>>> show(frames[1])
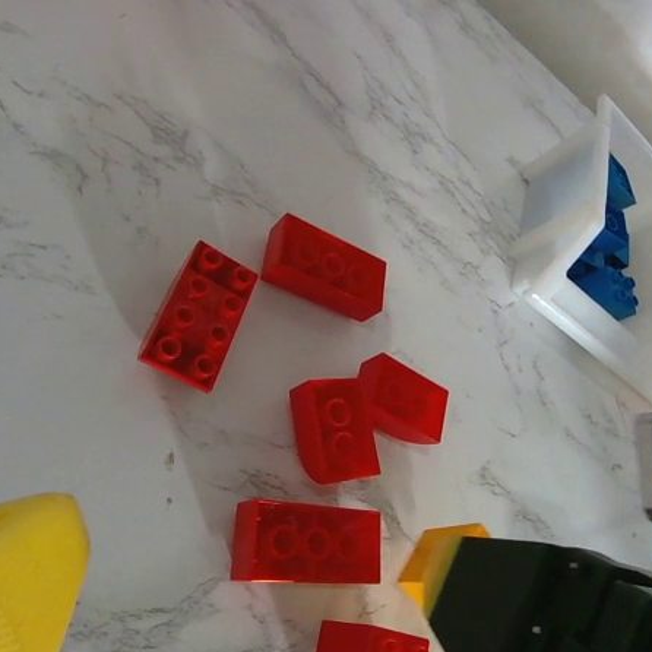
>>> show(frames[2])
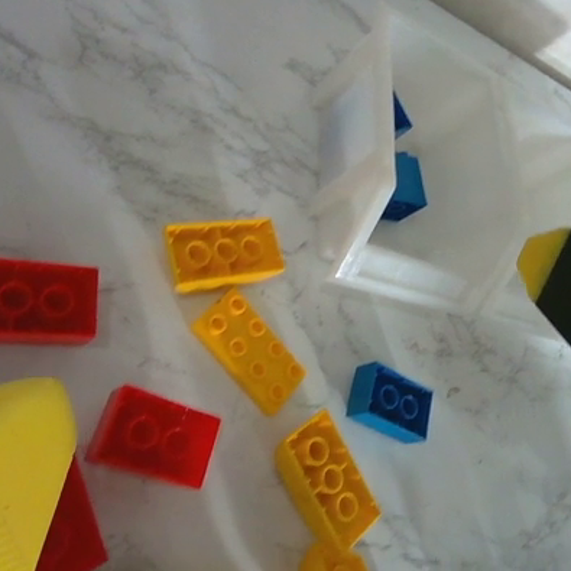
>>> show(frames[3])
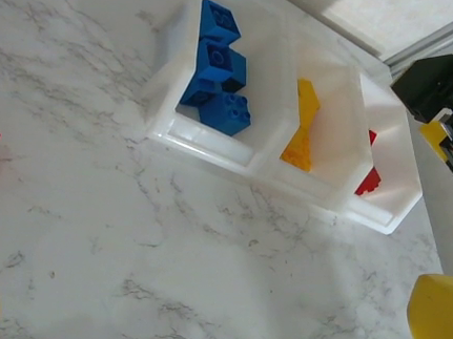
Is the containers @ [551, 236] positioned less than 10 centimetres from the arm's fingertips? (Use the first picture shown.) No
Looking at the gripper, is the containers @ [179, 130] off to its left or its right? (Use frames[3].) Left
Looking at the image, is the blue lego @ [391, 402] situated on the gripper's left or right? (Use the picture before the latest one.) Right
